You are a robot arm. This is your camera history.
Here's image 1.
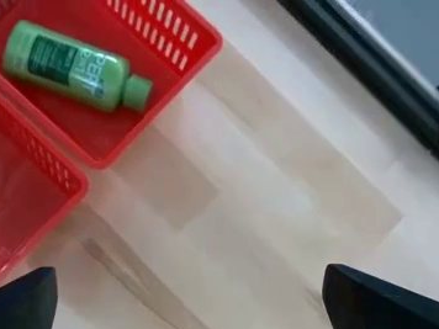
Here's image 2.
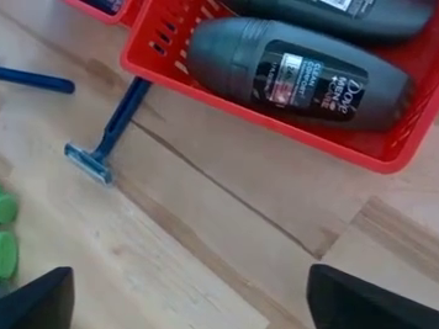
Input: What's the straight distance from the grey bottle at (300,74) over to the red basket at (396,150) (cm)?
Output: 5.9
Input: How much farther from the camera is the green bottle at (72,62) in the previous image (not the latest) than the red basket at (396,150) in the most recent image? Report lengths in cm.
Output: 9.8
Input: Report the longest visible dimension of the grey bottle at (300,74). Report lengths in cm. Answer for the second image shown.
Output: 11.1
